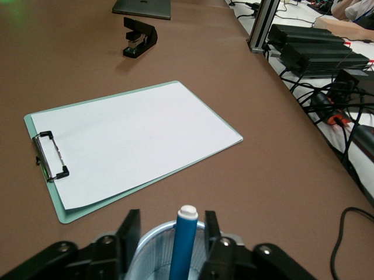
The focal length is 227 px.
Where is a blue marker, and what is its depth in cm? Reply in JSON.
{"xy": [184, 241], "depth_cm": 15.6}
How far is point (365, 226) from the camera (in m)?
0.318
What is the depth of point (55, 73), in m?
0.477
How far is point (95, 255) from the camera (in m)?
0.101
